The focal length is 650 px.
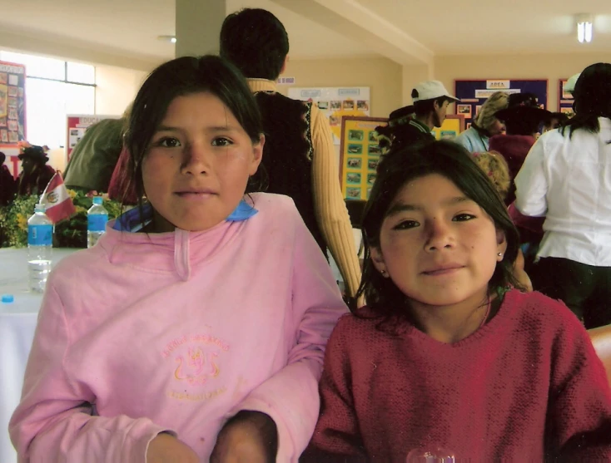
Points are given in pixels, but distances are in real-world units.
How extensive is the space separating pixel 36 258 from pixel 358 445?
157 cm

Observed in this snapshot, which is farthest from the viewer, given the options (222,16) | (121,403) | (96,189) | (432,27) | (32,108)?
(32,108)

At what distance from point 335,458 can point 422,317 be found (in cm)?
23

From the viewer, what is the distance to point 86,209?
98.5 inches

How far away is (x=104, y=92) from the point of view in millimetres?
11961

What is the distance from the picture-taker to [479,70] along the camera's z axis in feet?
32.4

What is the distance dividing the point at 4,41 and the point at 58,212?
23.1ft

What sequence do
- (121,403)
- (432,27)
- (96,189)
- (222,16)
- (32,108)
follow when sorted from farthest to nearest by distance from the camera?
(32,108)
(432,27)
(222,16)
(96,189)
(121,403)

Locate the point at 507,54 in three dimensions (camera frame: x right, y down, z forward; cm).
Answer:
(303, -267, 973)

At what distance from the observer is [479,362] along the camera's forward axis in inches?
33.4

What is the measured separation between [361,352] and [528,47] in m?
9.28

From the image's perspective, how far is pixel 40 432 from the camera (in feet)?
2.60

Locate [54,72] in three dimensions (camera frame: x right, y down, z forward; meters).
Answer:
(-4.26, -2.70, 10.99)

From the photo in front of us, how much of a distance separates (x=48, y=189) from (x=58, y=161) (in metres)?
9.16

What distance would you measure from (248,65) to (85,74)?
35.9 ft

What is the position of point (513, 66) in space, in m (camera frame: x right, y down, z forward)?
(3.13, -2.49, 9.74)

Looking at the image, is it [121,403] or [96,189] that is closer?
[121,403]

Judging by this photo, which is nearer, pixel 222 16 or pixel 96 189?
pixel 96 189

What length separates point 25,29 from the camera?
27.2ft

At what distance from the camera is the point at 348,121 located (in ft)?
18.5

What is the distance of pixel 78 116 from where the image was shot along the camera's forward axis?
8.07 m

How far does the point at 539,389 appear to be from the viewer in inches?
32.9

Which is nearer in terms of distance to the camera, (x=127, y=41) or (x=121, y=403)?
(x=121, y=403)
